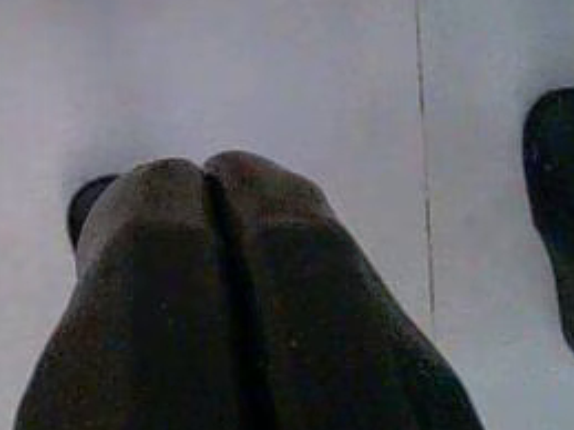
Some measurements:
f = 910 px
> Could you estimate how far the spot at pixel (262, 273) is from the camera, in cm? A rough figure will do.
Approximately 7 cm.
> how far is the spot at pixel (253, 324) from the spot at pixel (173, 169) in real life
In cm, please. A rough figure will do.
Approximately 3 cm.
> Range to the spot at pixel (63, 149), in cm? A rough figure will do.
Approximately 64 cm.
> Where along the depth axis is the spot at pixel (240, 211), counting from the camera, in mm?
Approximately 80 mm.
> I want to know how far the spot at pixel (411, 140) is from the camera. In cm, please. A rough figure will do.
Approximately 66 cm.
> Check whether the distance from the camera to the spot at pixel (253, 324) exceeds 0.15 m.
No.
